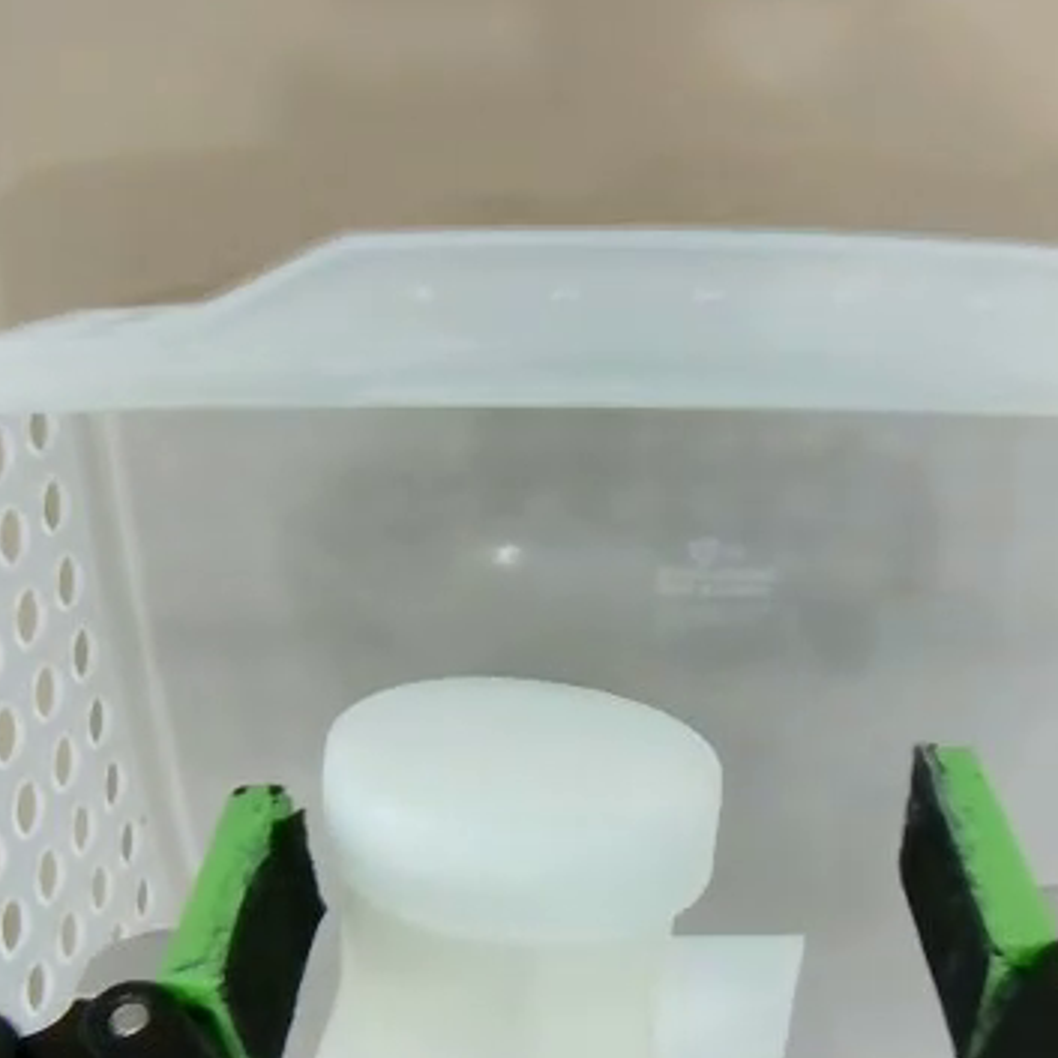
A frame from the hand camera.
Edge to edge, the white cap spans 5.2 cm.
